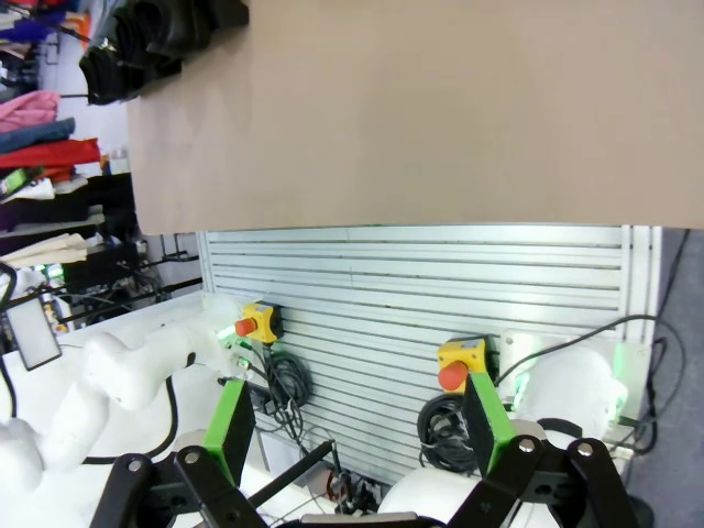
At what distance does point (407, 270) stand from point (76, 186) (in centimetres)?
177.3

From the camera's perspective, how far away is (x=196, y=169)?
754 millimetres

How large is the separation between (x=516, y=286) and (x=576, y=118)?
11.31 inches

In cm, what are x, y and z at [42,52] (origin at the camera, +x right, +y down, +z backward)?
(-407.6, -291.3, -350.2)

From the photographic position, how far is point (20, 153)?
1302mm

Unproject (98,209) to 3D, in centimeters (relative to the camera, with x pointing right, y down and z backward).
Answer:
(-126.1, -31.6, -170.4)

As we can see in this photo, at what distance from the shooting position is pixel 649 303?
1.475 ft

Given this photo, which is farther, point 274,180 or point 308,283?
point 308,283

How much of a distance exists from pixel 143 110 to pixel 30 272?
7.622 ft

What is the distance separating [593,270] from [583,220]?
16.1 cm

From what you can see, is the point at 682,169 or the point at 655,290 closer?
the point at 682,169

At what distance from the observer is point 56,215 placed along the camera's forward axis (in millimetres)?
1513

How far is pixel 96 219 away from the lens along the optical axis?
168.4 centimetres

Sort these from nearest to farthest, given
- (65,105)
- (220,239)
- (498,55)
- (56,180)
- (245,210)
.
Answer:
1. (498,55)
2. (245,210)
3. (220,239)
4. (56,180)
5. (65,105)

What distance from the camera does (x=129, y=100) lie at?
33.06 inches

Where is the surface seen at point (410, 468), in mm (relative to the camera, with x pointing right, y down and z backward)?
(129, 422, -788)

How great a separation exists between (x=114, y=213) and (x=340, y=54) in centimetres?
183.6

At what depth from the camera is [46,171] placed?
144.1cm

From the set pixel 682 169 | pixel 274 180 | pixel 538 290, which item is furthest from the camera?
pixel 274 180

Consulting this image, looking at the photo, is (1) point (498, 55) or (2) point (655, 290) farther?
(2) point (655, 290)

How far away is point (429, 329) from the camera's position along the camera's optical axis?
0.684m

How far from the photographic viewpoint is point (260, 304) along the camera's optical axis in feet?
3.101

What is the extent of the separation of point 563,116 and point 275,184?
17.39 inches
